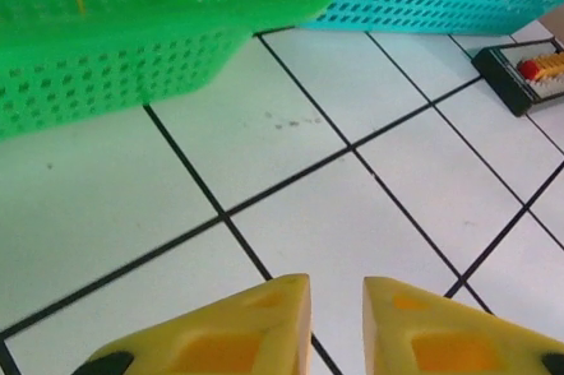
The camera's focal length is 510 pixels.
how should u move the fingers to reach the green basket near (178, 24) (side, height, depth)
5.2 centimetres left; 2.6 centimetres up; 9.4 centimetres forward

